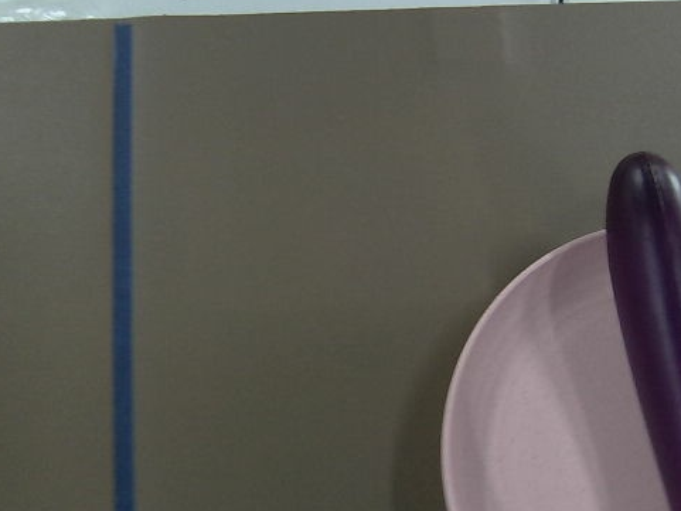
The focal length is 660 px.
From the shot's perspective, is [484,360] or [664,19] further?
[664,19]

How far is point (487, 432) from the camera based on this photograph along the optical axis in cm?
31.5

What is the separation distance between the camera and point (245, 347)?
0.339 metres

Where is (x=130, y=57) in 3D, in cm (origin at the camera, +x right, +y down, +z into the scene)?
(-11.6, -11.0, 37.0)

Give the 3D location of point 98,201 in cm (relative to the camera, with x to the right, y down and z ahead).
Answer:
(-12.8, -2.9, 35.6)

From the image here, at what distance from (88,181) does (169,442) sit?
0.471 ft

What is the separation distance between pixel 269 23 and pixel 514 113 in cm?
14.6

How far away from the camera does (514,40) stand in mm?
362

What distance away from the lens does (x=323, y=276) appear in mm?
344

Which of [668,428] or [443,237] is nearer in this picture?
[668,428]

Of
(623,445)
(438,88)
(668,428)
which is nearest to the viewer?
(668,428)

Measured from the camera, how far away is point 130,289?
34.7cm

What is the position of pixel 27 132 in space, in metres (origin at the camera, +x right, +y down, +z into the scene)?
(-0.169, -0.067, 0.364)

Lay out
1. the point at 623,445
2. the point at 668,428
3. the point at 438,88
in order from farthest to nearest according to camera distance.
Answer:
the point at 438,88
the point at 623,445
the point at 668,428

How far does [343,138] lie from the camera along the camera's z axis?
1.171ft

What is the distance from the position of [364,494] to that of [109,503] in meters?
0.125

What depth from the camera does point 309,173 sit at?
35.4 cm

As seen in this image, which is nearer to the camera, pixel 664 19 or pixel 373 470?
pixel 373 470

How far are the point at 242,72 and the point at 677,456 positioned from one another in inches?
11.44

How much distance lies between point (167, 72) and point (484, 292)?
8.28 inches

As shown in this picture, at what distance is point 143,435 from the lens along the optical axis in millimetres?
333

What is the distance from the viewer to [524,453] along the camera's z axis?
317mm

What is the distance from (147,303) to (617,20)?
30.0 centimetres
